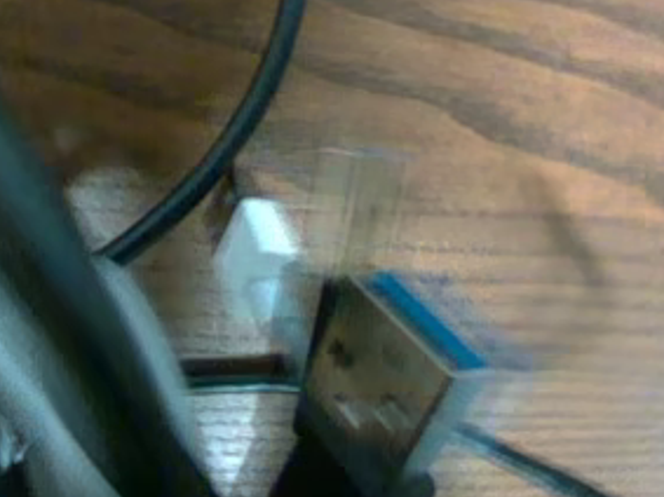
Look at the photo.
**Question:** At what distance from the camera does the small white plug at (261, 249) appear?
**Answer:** The depth is 15.2 centimetres.

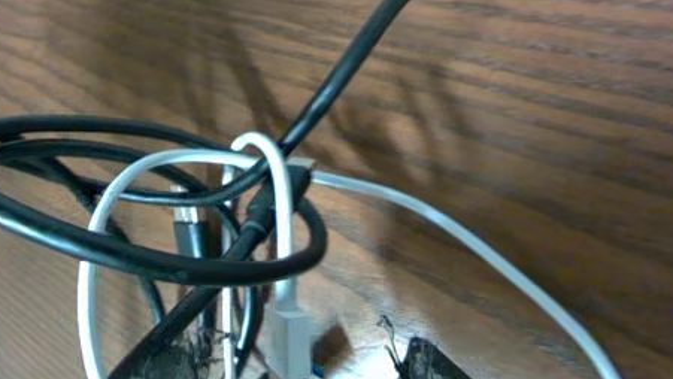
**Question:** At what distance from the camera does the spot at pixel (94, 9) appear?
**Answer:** The depth is 20.8 centimetres.

